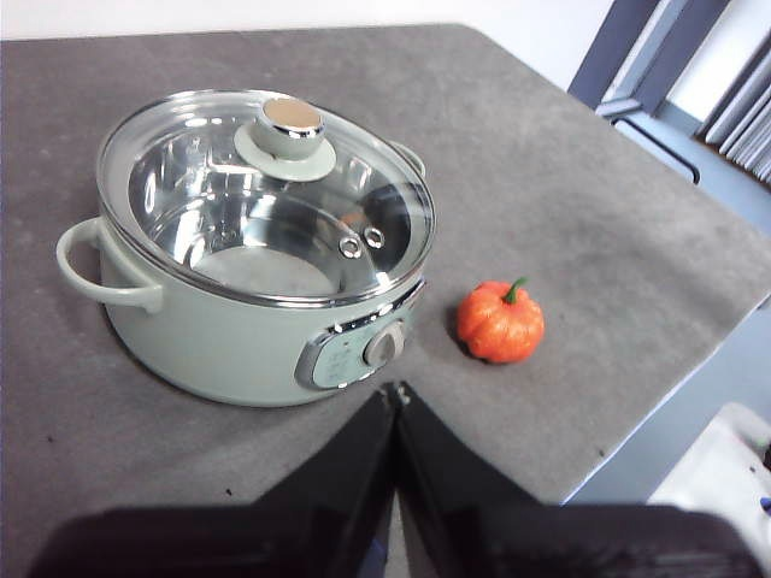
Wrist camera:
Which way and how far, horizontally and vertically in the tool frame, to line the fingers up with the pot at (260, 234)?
Left 0.127 metres and down 0.060 metres
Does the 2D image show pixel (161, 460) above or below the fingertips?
Below
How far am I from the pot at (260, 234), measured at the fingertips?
Approximately 0.415 metres
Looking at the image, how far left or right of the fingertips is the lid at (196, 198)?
Left 0.162 metres
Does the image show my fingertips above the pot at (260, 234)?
No
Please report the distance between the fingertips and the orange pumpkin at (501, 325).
Approximately 0.381 metres
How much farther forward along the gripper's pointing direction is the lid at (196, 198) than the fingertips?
Approximately 0.333 metres
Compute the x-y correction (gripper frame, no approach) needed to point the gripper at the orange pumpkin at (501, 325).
Right 0.098 metres and down 0.134 metres
